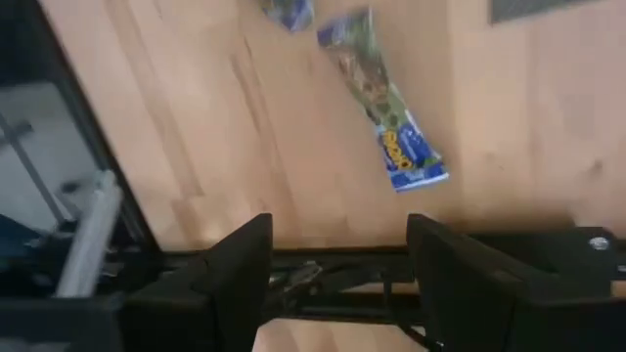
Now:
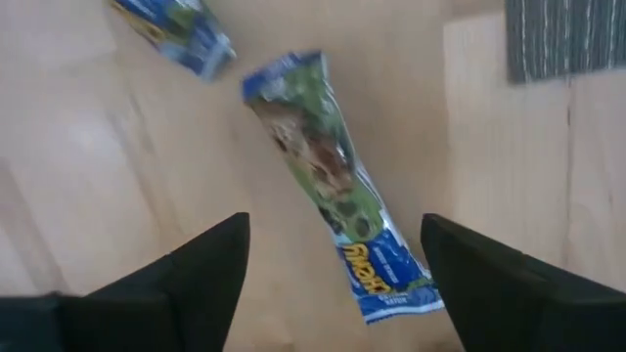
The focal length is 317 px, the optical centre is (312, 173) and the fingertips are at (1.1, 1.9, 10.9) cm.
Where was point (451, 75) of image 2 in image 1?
[452, 19]
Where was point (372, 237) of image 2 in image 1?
[399, 126]
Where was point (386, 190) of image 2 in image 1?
[411, 100]
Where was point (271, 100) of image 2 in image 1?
[336, 41]
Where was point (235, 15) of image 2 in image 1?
out of view
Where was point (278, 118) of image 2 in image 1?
[341, 52]
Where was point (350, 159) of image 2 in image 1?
[385, 77]
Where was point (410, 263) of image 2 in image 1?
[424, 146]
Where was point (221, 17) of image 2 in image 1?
out of view
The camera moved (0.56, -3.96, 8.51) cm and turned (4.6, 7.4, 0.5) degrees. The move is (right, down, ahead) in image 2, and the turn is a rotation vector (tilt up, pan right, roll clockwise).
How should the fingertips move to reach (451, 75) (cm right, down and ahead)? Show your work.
In image 1: (452, 19)
Lens distortion: small
Corrected for the turn = (452, 19) rotated by (-4.6, -7.4, -0.5) degrees = (401, 54)
Parallax in x = 401 - 451 = -50 px
Pixels from centre = 401 - 312 = 89 px
Depth = (focal length × move right - pixels from centre × move ahead) / parallax = (317 × 0.56 - 89 × 8.51) / (-50) = (177.52 - 757.39) / (-50) = -579.87 / (-50) = 11.6 cm
Right of the camera = (x - centre x) × depth / focal length = (451 - 312) × 11.6 / 317 = 5.1 cm
Down from the camera = (y - centre y) × depth / focal length = (75 - 173) × 11.6 / 317 = -3.6 cm
Offset = (right, down, depth) - fingertips = (5.1, -3.6, 11.6) - (1.1, 1.9, 10.9) = (4.0, -5.5, 0.7) cm
Between the fingers? no
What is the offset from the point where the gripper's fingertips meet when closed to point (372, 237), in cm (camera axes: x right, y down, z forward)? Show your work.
In image 1: (399, 126)
Lens distortion: small
Corrected for the turn = (399, 126) rotated by (-4.6, -7.4, -0.5) degrees = (355, 152)
Parallax in y = 152 - 237 = -85 px
Pixels from centre = 152 - 173 = -21 px
Depth = (focal length × move down - pixels from centre × move ahead) / parallax = (317 × (-3.96) - (-21) × 8.51) / (-85) = (-1255.32 - (-178.71)) / (-85) = -1076.61 / (-85) = 12.7 cm
Right of the camera = (x - centre x) × depth / focal length = (372 - 312) × 12.7 / 317 = 2.4 cm
Down from the camera = (y - centre y) × depth / focal length = (237 - 173) × 12.7 / 317 = 2.6 cm
Offset = (right, down, depth) - fingertips = (2.4, 2.6, 12.7) - (1.1, 1.9, 10.9) = (1.3, 0.7, 1.8) cm
Between the fingers? maybe
